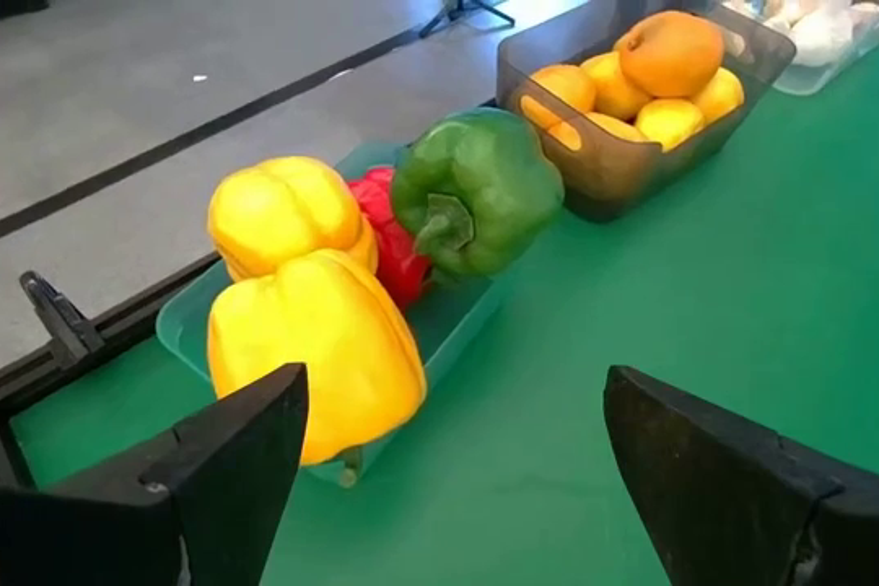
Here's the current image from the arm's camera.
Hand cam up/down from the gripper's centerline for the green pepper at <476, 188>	up
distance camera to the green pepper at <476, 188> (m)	0.232
